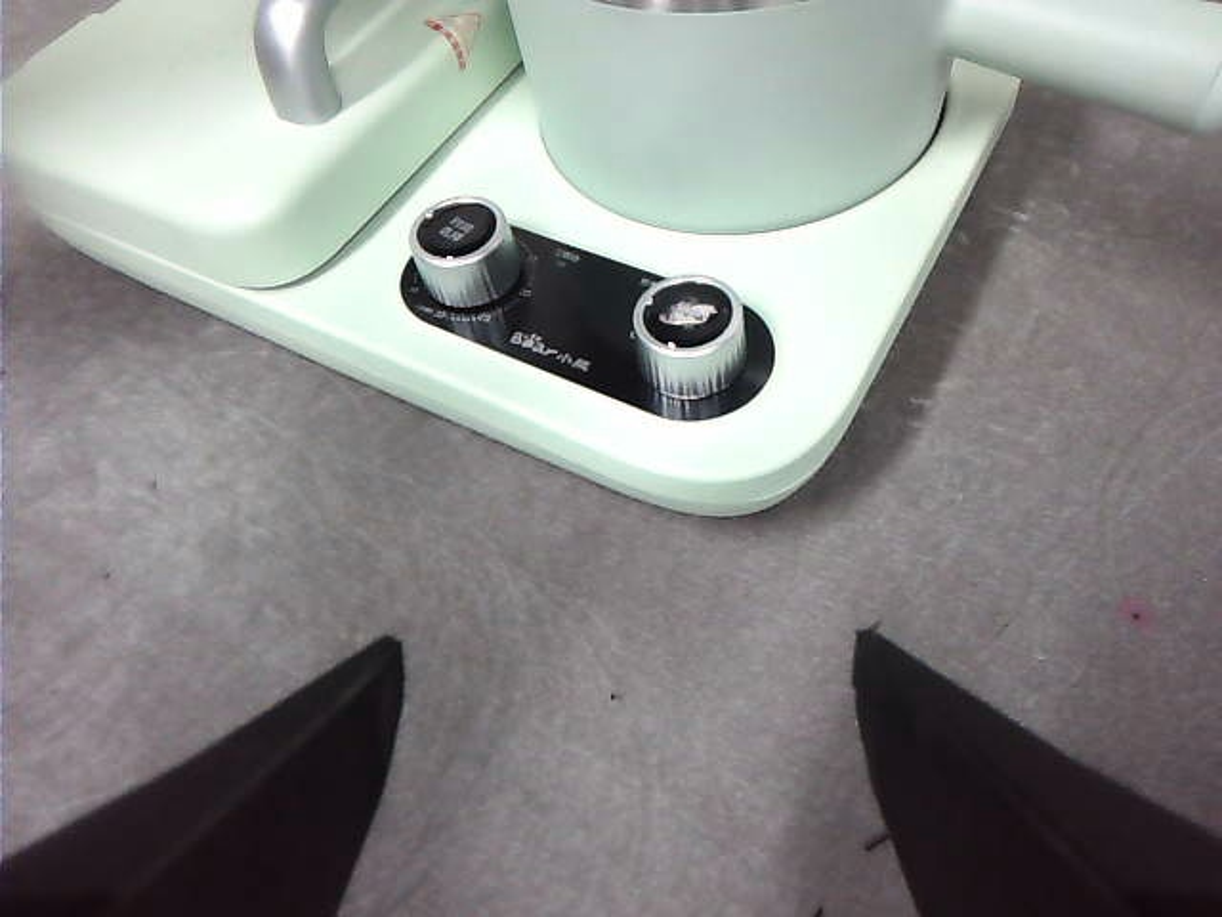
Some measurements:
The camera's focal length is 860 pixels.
Query: Any idea how wide the knob at pixel (464, 249) is?
Result: approx. 0.033 m
